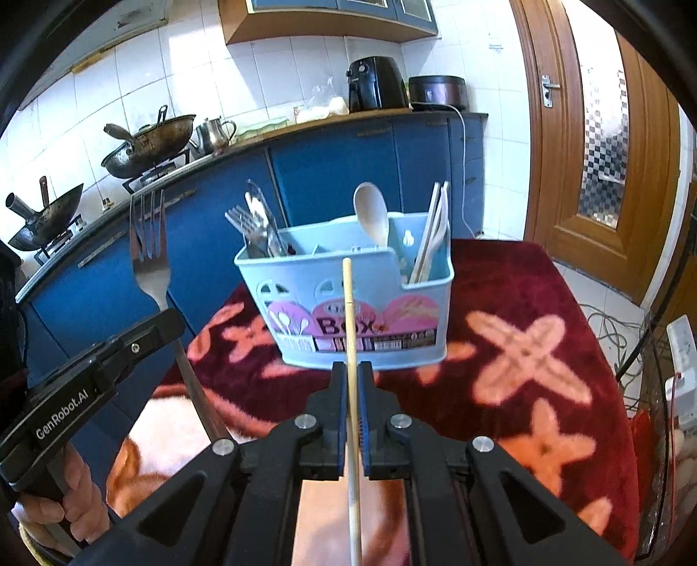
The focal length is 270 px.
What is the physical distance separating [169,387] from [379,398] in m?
0.321

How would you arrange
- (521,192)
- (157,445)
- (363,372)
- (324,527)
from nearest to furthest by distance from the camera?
1. (363,372)
2. (324,527)
3. (157,445)
4. (521,192)

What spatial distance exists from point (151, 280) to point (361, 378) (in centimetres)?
13.1

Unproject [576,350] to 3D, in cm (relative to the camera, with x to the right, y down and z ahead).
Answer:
(26.4, 5.7, 22.3)

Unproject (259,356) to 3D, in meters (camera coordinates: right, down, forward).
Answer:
(-0.113, 0.068, 0.318)

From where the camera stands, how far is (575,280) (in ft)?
3.433

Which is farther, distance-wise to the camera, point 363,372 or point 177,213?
point 177,213

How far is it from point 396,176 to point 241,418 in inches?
35.91

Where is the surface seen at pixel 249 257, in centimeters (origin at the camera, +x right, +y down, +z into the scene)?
(-9.8, -4.4, 24.8)

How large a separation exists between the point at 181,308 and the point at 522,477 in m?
0.737

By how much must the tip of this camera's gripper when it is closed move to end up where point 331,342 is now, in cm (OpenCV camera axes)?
(-1.8, 0.3, 13.2)

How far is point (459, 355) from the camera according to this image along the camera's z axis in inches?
10.38

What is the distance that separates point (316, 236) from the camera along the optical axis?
258 millimetres

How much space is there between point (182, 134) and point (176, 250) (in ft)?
1.194

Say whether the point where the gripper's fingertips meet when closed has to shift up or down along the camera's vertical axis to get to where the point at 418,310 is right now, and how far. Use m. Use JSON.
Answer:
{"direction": "up", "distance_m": 0.029}

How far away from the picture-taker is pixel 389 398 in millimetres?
95

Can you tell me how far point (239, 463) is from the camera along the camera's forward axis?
6.0cm

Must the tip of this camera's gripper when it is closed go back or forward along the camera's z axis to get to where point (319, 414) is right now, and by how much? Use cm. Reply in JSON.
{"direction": "back", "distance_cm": 4.7}

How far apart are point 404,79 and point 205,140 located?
50.76 inches

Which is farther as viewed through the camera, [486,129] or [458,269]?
[486,129]

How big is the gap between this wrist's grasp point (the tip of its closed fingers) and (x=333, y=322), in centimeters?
11.3

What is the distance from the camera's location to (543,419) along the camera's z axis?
0.583ft

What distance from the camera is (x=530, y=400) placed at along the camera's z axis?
7.81 inches

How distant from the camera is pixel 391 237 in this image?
24.5cm

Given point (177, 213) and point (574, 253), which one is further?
point (574, 253)

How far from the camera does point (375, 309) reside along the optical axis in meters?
0.225

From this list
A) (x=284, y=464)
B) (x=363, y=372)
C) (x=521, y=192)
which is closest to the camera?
(x=284, y=464)
